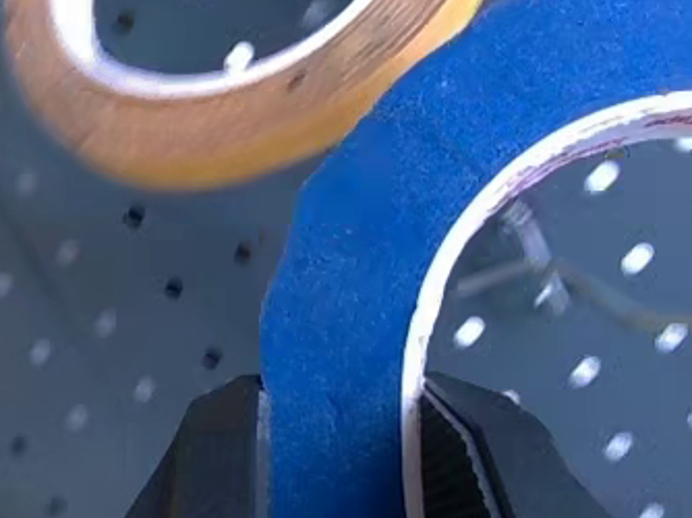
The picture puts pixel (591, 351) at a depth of 21.7cm.
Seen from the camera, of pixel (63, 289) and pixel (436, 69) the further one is pixel (63, 289).
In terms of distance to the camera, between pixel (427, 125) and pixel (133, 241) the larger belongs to pixel (133, 241).
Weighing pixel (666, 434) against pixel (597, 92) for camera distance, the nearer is pixel (597, 92).
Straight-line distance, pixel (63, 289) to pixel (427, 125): 16.2cm.
